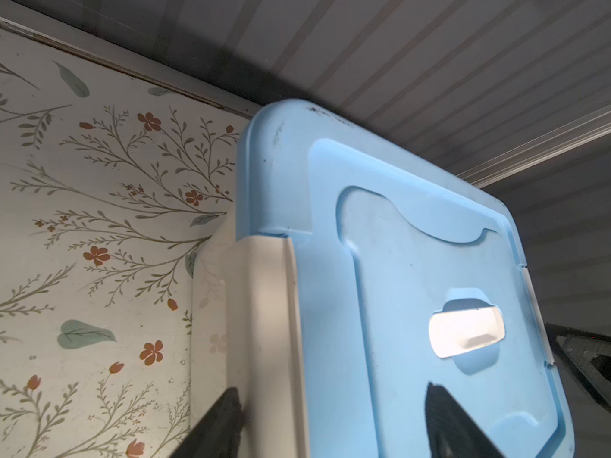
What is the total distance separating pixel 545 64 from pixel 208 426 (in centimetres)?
53.4

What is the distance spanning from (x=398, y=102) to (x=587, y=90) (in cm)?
31.9

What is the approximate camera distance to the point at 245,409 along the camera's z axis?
0.104m

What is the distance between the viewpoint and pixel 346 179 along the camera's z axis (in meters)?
0.155

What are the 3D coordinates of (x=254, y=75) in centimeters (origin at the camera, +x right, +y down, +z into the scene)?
(-6.0, -17.3, 36.5)

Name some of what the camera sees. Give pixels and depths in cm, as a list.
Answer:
- white side latch (265, 337): 11.0 cm

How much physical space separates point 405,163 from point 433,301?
85 millimetres

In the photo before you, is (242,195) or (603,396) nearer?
(242,195)

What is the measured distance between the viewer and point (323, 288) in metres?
0.127

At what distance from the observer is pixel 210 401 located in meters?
0.196

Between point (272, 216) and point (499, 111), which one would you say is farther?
point (499, 111)

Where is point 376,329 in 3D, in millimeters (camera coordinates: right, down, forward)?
(35, 46, 138)

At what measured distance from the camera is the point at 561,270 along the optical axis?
0.522 meters

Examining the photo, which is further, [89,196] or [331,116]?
[89,196]

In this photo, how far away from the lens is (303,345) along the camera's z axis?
0.114m

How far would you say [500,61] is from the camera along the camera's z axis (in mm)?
367

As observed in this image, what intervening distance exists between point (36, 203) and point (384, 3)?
0.340 metres

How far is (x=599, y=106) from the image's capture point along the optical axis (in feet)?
1.547
